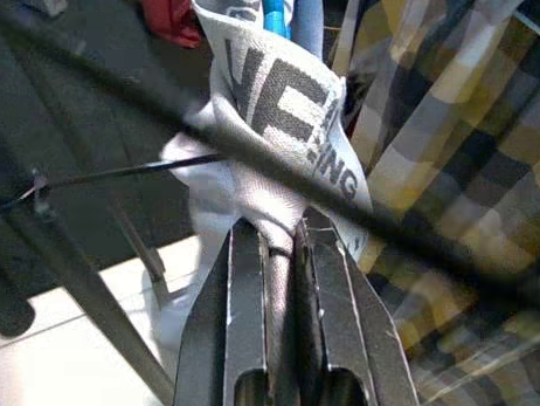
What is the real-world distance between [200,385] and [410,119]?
15.53 inches

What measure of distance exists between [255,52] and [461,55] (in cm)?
31.9

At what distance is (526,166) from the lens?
41.9 centimetres

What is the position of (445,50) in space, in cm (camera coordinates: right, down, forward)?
(14.2, -12.3, 38.2)

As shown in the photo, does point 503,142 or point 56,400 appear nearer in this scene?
point 503,142

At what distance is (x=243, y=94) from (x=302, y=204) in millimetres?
25

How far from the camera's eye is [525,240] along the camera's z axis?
45.6 cm

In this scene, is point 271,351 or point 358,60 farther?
point 358,60

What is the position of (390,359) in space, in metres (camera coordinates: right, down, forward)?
(0.018, 0.023, 0.071)

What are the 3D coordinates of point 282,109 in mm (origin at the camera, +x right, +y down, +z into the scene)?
(2, -19, 96)

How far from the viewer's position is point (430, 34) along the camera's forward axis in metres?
0.386

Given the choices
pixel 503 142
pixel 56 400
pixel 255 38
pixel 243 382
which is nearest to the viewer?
pixel 243 382

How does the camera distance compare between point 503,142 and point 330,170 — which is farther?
point 503,142

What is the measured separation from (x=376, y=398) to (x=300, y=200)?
0.136 feet

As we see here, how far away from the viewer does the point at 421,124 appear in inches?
16.46

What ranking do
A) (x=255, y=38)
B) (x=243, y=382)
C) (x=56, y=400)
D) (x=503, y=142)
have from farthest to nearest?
(x=56, y=400)
(x=503, y=142)
(x=255, y=38)
(x=243, y=382)

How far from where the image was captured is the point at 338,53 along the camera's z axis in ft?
1.763

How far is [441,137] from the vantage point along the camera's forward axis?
427 millimetres

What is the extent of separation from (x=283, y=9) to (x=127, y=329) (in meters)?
0.368

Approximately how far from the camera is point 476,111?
422mm

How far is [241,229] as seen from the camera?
9.0cm

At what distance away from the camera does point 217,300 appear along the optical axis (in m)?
0.078

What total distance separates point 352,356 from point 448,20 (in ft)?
1.183
